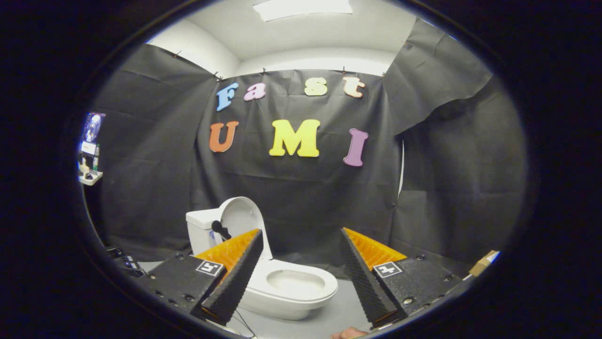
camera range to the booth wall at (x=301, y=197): 1.154 meters.
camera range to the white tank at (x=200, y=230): 0.411 meters.
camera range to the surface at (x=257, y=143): 1.245 meters.
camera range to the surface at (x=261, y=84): 1.304 meters.
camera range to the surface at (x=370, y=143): 1.056 meters.
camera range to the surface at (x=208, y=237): 0.405 meters.
